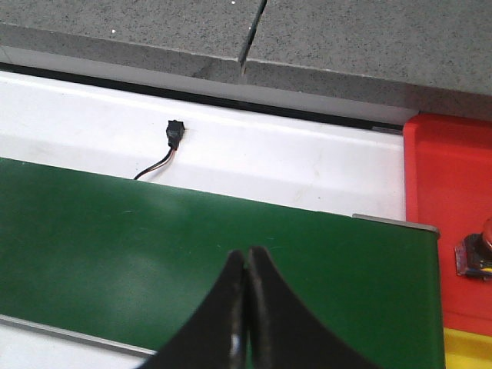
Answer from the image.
Relative to the hand, does the yellow tray at pixel [469, 350] fall on the left or right?
Answer: Right
How far does the red plastic tray at pixel [448, 149] sit from the gripper fingertips? (in cm) Roughly is fine.
Answer: ~45 cm
How far ahead along the tool axis is the yellow tray at pixel [469, 350] from the TCP? (in cm) Roughly is fine.
Answer: ~17 cm
The yellow tray at pixel [469, 350]: does the gripper go up or down in its camera picture to point straight at it?
Answer: Down
